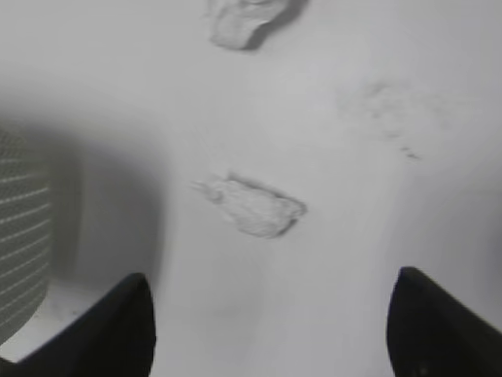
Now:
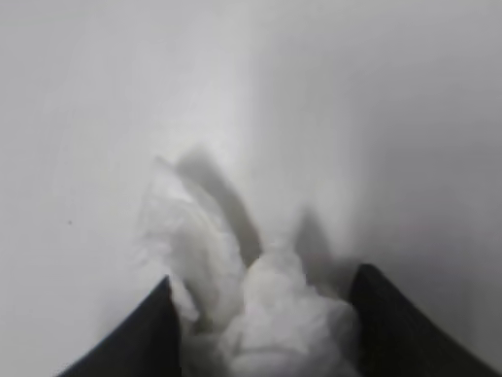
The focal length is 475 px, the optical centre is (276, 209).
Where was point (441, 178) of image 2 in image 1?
out of view
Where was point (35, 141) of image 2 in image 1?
out of view
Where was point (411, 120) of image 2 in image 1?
out of view
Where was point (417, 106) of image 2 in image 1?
out of view
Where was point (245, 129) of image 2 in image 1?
out of view
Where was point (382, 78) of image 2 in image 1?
out of view
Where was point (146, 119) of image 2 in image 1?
out of view
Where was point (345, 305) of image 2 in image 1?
on the gripper
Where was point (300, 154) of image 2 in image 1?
out of view
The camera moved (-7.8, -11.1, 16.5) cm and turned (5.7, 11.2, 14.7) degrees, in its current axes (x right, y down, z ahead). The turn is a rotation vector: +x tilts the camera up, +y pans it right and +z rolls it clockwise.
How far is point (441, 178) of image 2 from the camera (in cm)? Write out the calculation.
Match in image 1: out of view, so can't triangulate
Depth ≈ 11.3 cm
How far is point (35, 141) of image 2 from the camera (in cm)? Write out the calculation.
Match in image 1: out of view, so can't triangulate
Depth ≈ 12.2 cm
